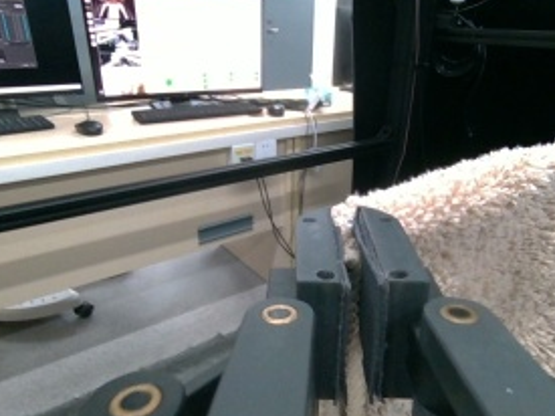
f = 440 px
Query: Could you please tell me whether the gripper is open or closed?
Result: The gripper is nearly closed, with only a narrow gap between its jaws.
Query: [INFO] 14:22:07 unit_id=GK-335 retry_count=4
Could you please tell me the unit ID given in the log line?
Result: GK-335
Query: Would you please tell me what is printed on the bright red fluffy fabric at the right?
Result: The fluffy fabric at the right is actually a pale beige or pinkish colour rather than bright red, and no print is visible on it.
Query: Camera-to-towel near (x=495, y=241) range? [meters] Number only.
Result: 0.15
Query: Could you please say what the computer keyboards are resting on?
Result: On the desk.
